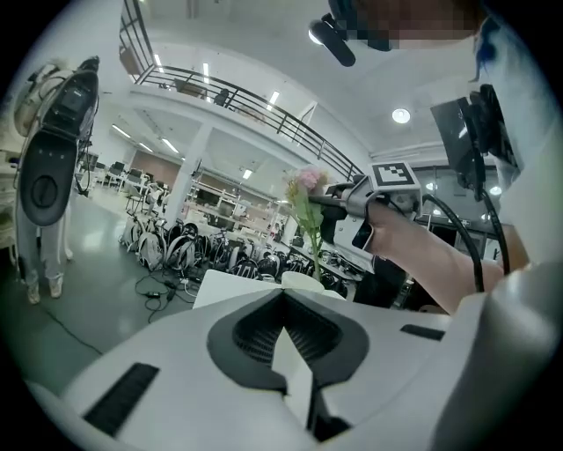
Compared to the flowers at [303, 181], how much farther from the lens is the point at [288, 103]? Answer: Around 3.71 metres.
Compared to the point at [296, 164], how much farther from the lens is the point at [293, 232]? Answer: Around 4.34 metres.
Compared to the point at [343, 268], how much farther from the lens is the point at [316, 121]? Answer: Around 1.76 metres.
How far is the point at [179, 239] from me, looking through this camera? Answer: Around 1.39 metres.
how far the point at [288, 103] from the flowers at [303, 181] Answer: Around 5.82 metres.
From this vantage point, how far off is the point at [188, 244]? Answer: Around 1.43 metres.
Please estimate how far the point at [343, 268] lies from the point at [296, 164]. Answer: Around 2.43 metres.
